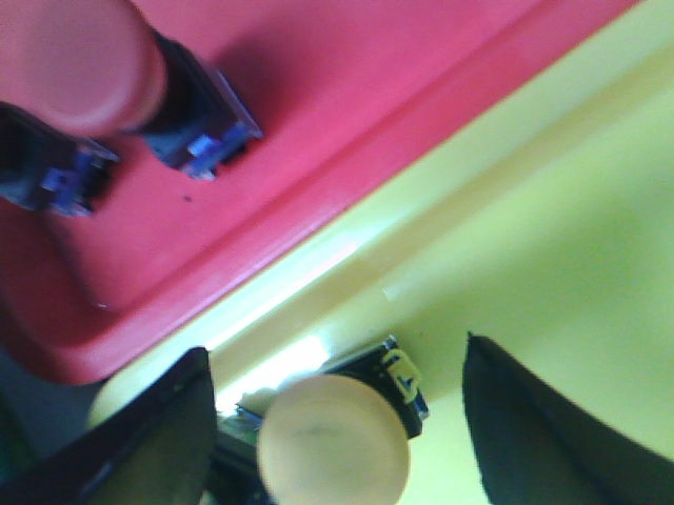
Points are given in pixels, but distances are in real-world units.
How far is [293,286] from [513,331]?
0.082m

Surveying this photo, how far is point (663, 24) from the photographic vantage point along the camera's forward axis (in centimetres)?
15.2

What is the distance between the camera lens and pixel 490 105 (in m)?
0.163

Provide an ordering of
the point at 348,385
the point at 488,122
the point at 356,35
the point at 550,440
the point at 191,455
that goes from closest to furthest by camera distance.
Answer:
the point at 550,440 → the point at 191,455 → the point at 348,385 → the point at 488,122 → the point at 356,35

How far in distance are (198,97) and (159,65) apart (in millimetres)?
30

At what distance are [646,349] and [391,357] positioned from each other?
0.091 m

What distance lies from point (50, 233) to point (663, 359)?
0.800 ft

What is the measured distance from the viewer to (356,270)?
18.6 cm

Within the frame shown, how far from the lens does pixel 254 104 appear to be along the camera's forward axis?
0.685 ft

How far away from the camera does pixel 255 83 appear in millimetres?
209

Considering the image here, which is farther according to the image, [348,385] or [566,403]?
[348,385]

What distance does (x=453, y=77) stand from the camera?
0.548ft

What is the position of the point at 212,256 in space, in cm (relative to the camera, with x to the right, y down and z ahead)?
(-4.3, 0.6, 18.4)

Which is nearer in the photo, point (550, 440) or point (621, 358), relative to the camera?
point (550, 440)

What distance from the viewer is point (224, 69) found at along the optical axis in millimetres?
212

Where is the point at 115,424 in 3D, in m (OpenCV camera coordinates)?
(-0.034, 0.029, 0.082)

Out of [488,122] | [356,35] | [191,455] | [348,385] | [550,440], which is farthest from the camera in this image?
[356,35]

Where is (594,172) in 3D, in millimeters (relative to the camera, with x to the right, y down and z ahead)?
(91, -24, 183)

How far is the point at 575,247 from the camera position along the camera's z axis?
0.604ft

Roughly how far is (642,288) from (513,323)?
44 millimetres

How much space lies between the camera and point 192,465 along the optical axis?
0.316 ft

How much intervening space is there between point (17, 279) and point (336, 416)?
14.7 centimetres

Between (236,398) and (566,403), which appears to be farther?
(236,398)
